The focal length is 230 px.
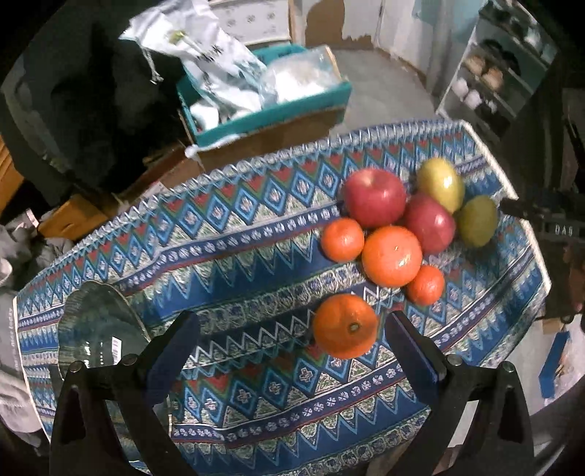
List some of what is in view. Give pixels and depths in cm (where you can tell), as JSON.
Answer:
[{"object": "lone orange", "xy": [346, 326], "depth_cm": 18.4}, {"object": "patterned blue cloth", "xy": [256, 256], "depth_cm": 25.0}, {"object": "clear glass bowl", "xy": [99, 330]}, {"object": "teal crate", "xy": [271, 114], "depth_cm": 36.8}]

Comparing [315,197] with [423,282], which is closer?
[423,282]

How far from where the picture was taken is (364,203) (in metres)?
0.22

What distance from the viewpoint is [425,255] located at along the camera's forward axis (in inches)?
10.27

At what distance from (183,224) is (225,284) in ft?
0.29

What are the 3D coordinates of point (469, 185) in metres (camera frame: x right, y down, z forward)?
(0.313, -0.107, 0.291)

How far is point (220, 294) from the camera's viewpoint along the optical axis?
0.743 feet

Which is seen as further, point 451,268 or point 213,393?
point 451,268

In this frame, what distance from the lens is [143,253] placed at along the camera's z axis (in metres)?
0.25

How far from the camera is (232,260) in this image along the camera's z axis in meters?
0.24

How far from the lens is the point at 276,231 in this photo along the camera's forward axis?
0.26m

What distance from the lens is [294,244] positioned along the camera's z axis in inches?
10.23

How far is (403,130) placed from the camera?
0.30m

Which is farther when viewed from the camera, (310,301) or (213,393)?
(310,301)

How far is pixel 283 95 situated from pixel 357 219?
0.33 meters

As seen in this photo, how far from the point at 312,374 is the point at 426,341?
0.17 metres

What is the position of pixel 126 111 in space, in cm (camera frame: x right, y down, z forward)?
(-38.3, -31.6, 34.4)

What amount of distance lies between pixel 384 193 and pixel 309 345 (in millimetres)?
178
